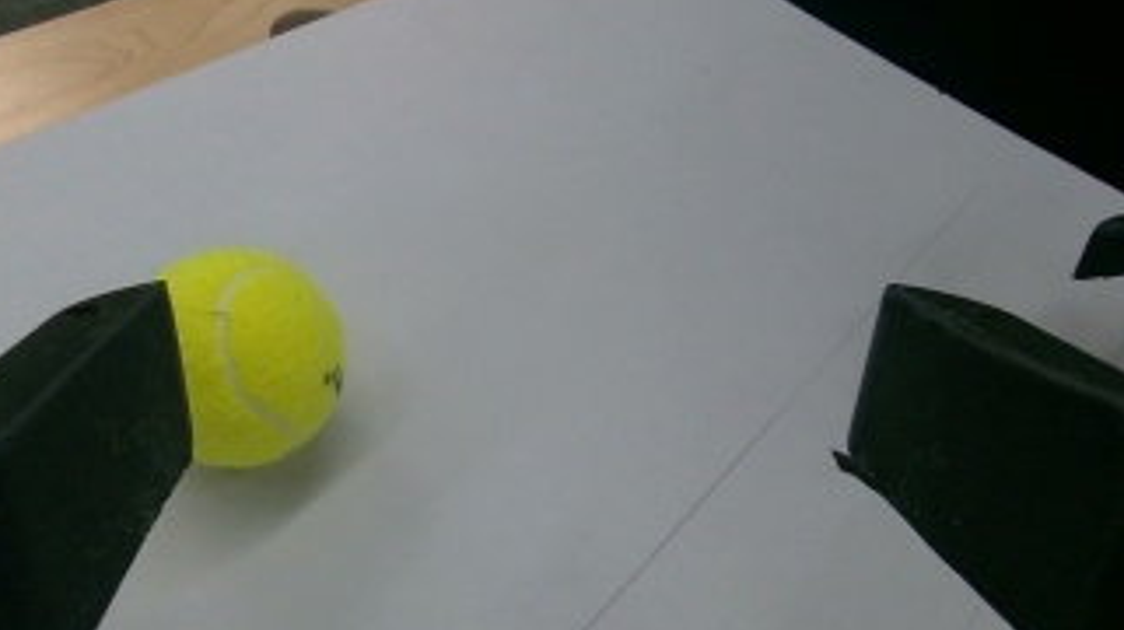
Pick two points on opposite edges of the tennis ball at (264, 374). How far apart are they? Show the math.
True size: about 6.1 cm
Edge pixels: (242, 251), (279, 458)
Apparent size = sqrt((279 - 242)^2 + (458 - 251)^2) = 210 px
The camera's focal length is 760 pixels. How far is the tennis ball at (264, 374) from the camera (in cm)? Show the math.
Depth = focal length * true size / apparent size = 760 * 6.1 / 210 = 22.1 cm
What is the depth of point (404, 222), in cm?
31.8
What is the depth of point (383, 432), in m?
0.258
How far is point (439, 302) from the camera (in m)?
0.296
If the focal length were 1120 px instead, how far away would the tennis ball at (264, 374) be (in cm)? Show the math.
Depth = focal length * true size / apparent size = 1120 * 6.1 / 210 = 32.5 cm
